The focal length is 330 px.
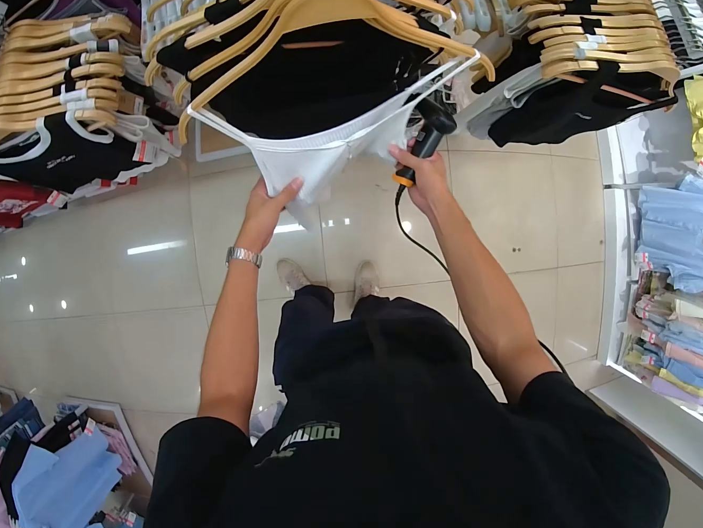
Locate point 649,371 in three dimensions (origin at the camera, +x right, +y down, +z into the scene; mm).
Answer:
(1421, 499, 993)

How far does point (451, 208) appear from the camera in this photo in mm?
472

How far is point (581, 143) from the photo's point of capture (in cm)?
129.2

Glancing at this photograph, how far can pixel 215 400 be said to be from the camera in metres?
0.372

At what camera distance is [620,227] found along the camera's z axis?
123.3cm

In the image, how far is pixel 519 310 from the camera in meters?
0.390

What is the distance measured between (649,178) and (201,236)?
7.401 feet

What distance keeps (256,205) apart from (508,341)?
410 mm

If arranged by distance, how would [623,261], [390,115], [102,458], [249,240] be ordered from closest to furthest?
1. [390,115]
2. [249,240]
3. [102,458]
4. [623,261]

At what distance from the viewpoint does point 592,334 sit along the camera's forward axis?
1.407 metres

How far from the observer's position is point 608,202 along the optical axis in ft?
4.180

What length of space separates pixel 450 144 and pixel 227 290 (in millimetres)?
1191

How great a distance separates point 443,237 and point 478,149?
3.398 feet

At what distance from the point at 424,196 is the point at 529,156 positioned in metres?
1.174

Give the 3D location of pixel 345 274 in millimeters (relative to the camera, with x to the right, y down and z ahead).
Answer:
(-25, 44, 1379)

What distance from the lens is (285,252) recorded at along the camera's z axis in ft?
4.146

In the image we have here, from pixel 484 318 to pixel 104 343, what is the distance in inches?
77.42

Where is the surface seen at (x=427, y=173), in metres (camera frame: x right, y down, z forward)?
(0.113, -0.138, 0.471)

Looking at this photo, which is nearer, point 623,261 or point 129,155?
point 129,155

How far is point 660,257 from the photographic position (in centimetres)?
96.5

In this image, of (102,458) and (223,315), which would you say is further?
(102,458)

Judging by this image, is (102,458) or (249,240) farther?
(102,458)

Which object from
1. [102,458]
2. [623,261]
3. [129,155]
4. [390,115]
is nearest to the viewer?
[390,115]
